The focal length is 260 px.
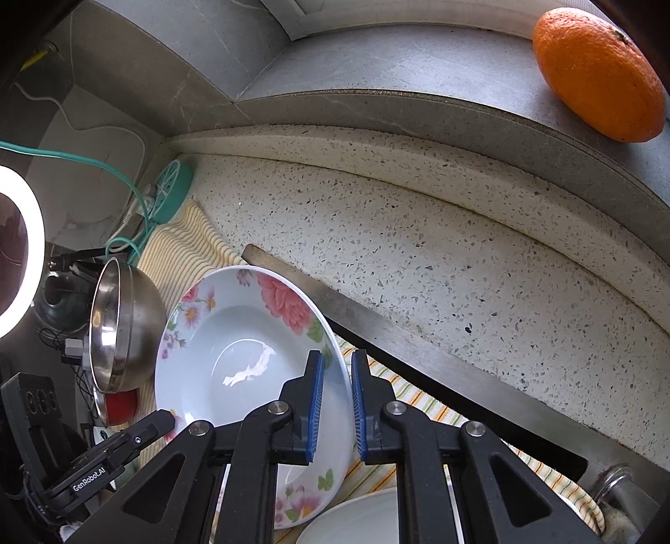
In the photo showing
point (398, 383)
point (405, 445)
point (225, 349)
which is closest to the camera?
point (405, 445)

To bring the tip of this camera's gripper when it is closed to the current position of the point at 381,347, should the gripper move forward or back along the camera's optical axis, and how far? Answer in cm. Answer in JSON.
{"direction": "forward", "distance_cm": 3.8}

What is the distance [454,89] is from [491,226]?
96 mm

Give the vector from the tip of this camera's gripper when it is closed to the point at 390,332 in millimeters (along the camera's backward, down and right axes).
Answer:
(-38, -9, 34)

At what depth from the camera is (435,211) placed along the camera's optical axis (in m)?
0.172

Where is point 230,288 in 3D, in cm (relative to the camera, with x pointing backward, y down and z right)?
(-16.6, -0.1, -7.2)

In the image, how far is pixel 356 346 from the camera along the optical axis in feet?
0.588

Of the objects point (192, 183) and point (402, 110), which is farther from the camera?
point (192, 183)

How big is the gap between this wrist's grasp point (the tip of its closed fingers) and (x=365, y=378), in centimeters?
3.4

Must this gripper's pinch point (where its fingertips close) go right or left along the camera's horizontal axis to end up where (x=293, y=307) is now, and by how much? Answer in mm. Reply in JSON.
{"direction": "left", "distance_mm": 24}

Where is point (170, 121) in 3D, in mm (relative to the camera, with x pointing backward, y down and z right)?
(-281, -268, -263)

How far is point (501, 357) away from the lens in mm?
135

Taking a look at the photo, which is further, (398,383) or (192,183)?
(192,183)

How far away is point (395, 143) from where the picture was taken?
0.142 metres

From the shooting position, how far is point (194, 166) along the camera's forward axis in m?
0.355

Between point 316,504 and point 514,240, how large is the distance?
19.9 cm

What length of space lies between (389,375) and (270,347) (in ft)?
0.261

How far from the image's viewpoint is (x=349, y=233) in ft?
0.650

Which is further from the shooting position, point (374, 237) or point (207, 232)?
point (207, 232)

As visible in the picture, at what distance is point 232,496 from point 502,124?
17.0 centimetres

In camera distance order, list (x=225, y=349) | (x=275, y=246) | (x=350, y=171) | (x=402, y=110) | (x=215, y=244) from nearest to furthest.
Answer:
(x=402, y=110), (x=225, y=349), (x=350, y=171), (x=275, y=246), (x=215, y=244)

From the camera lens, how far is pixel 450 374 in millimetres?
144

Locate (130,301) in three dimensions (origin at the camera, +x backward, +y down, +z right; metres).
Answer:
(-0.172, 0.009, -0.178)

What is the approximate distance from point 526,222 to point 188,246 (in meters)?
0.323

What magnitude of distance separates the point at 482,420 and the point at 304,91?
250 millimetres

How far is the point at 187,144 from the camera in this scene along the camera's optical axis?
0.328m

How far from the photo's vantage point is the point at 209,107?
20.3 centimetres
